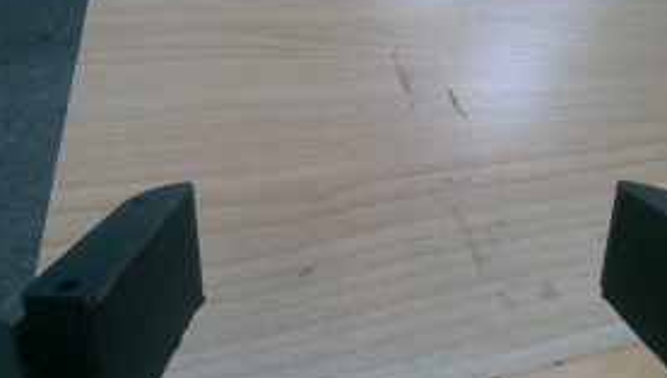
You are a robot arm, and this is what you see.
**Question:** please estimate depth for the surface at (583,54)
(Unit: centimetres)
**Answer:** 27.8 centimetres

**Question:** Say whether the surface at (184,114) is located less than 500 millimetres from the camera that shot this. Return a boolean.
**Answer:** True

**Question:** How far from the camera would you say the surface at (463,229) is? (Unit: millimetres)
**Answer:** 193 millimetres

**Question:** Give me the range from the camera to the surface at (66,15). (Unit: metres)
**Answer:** 1.304 metres

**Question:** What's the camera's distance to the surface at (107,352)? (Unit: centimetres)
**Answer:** 6.6 centimetres

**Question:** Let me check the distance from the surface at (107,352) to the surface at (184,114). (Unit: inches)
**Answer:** 6.8 inches

